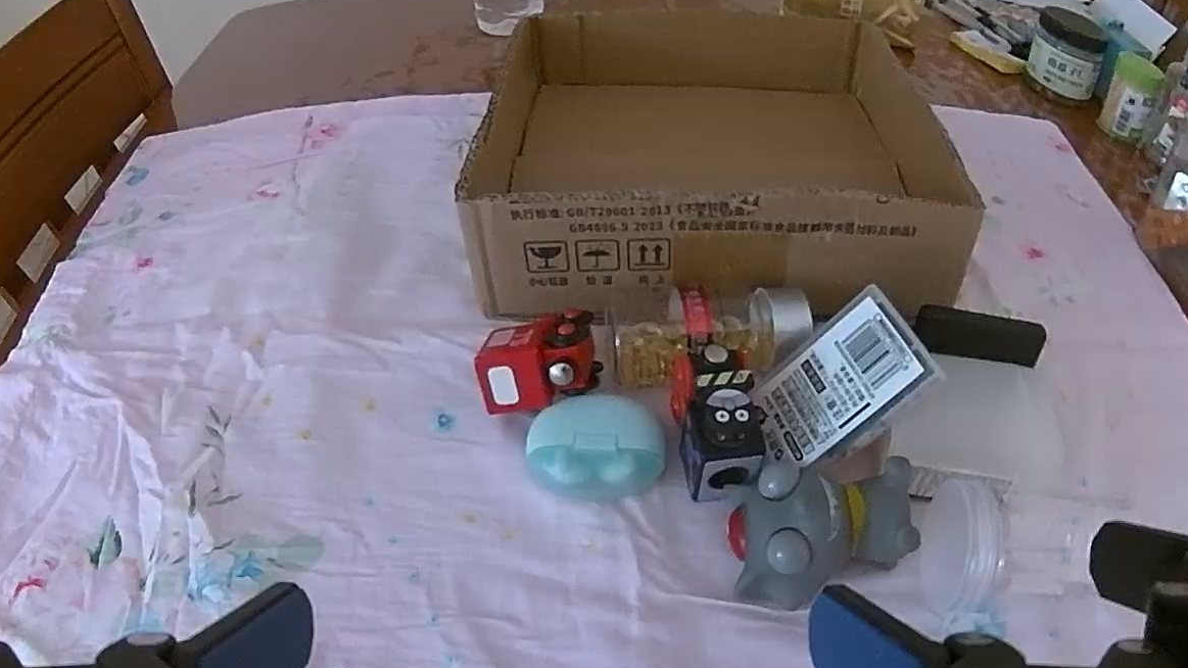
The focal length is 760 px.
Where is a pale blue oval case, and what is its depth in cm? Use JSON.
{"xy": [597, 445], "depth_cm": 30.9}
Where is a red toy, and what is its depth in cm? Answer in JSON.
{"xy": [533, 363], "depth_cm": 31.9}
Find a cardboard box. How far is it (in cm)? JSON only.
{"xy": [732, 150], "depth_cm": 45.6}
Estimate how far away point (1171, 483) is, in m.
0.303
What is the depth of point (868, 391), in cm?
29.1
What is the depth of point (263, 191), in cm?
47.0
